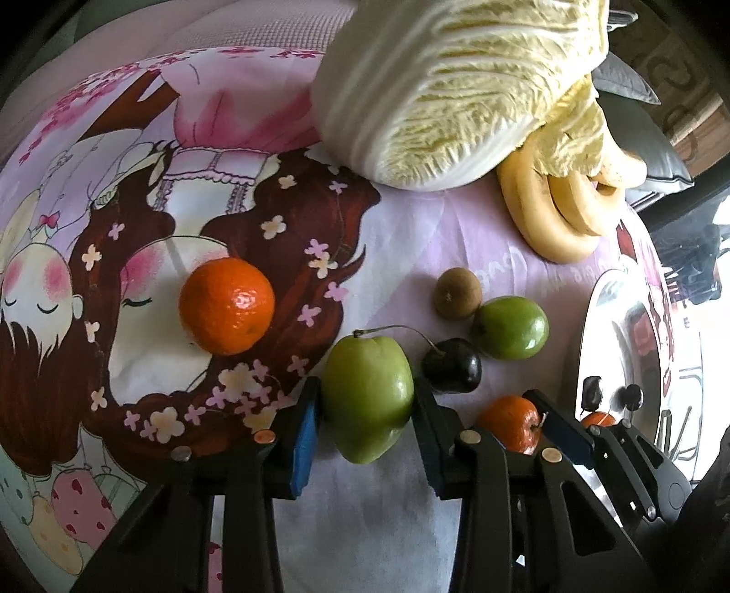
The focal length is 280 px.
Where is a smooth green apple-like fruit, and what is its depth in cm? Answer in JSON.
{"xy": [366, 377], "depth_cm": 10.1}
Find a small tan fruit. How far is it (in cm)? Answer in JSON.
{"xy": [457, 293], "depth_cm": 13.4}
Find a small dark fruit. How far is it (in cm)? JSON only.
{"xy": [452, 365], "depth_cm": 12.5}
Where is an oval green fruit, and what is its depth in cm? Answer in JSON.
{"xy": [510, 328], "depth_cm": 12.8}
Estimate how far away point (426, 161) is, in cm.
11.7
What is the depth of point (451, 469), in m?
0.069
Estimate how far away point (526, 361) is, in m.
0.156
